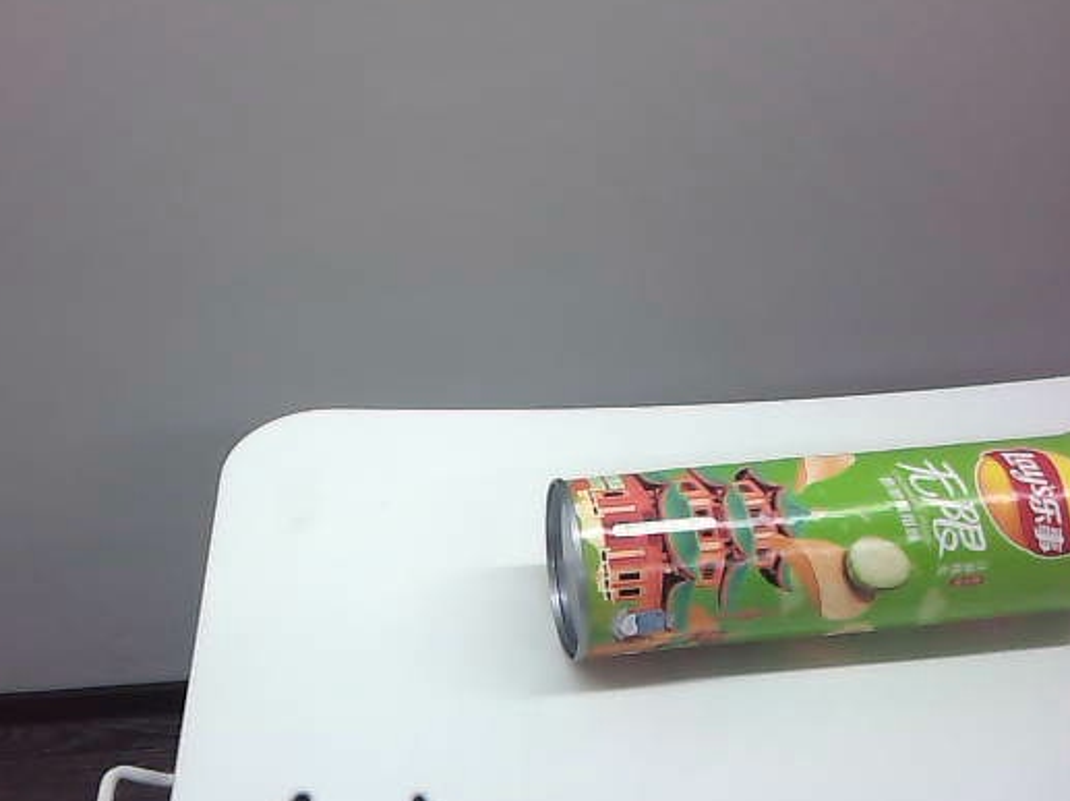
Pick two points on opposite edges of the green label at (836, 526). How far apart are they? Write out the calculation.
Real span ≈ 6.2 cm
Endpoints: (830, 456), (845, 632)
Span in pixels = √((845 - 830)² + (632 - 456)²) = 177 px
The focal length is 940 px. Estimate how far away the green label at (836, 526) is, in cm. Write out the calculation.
Distance from the camera = focal length × real span / span in pixels = 940 × 6.2 / 177 = 32.9 cm
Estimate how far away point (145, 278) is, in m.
0.797
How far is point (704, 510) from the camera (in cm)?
32.1
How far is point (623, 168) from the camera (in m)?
0.760
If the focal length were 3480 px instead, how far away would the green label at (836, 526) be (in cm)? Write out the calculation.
Distance from the camera = focal length × real span / span in pixels = 3480 × 6.2 / 177 = 121.9 cm
